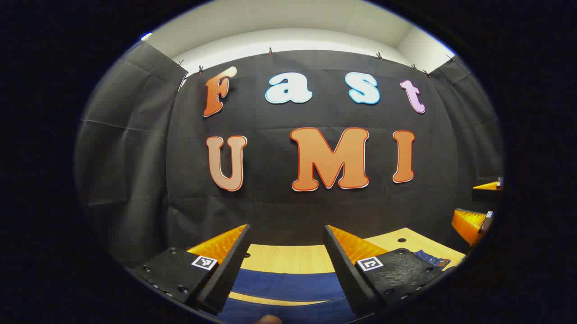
The surface at (212, 150) — depth?
The surface at (212, 150) sits about 27.2 inches away.
The counter at (288, 257) — depth?
I'd estimate 23.9 inches.
Estimate the distance from the camera to the surface at (340, 193).
Around 25.5 inches.
What's the length of the vector from the surface at (272, 104) to the counter at (288, 257)?
Around 35.0 inches, point to point.
Report the point-to-point distance between the surface at (304, 159) and the surface at (287, 222).
Straight line: 14.6 inches.
How far from the surface at (292, 159) is the surface at (379, 96)?
My estimate is 23.5 inches.
Could you estimate how far the surface at (379, 96) is from the camera?
The surface at (379, 96) sits about 22.0 inches away.
Find the real distance, not the image one, between the surface at (340, 193) and the surface at (212, 150).
Close to 27.5 inches.
